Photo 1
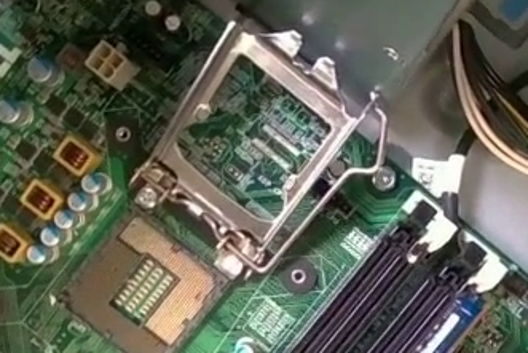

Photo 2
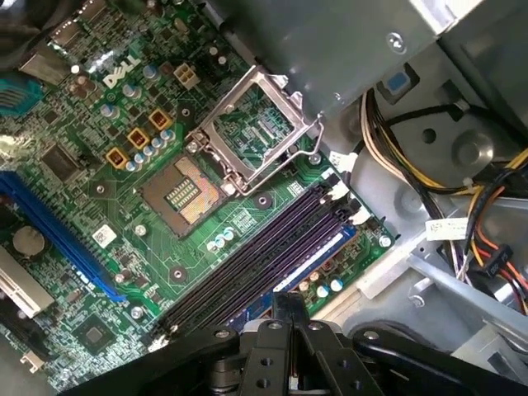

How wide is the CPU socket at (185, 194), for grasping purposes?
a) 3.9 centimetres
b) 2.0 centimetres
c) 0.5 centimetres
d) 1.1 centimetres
a
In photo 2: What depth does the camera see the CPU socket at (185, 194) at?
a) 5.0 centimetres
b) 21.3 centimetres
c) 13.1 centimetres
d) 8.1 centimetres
b
